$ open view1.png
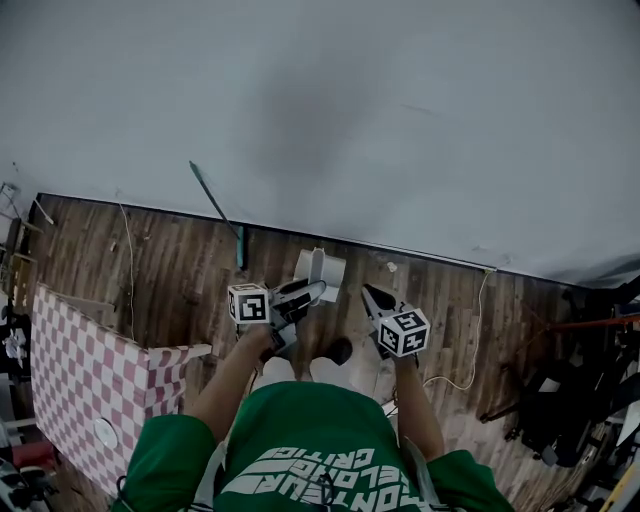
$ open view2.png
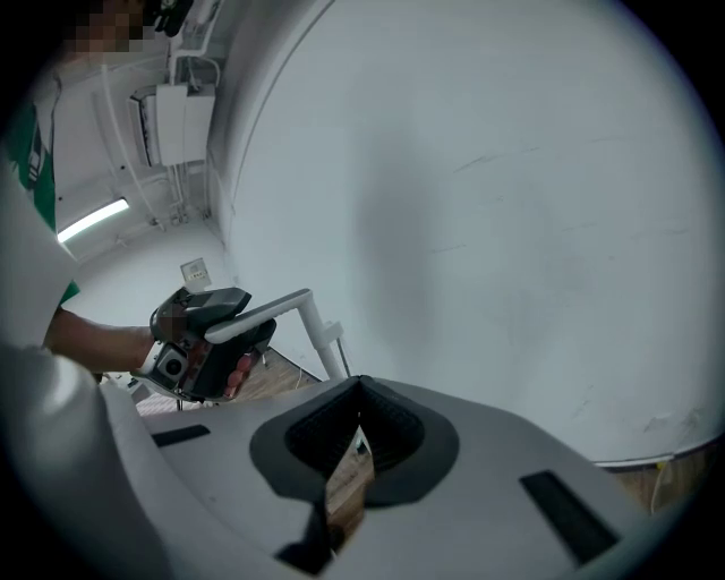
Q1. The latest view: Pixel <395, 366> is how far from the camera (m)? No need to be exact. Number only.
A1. 0.70

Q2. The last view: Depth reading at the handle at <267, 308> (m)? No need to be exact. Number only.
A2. 0.17

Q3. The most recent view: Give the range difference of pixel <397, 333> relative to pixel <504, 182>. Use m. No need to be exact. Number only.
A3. 0.37

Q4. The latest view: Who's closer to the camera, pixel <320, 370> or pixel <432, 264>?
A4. pixel <432, 264>

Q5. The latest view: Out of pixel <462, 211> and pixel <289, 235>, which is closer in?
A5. pixel <462, 211>

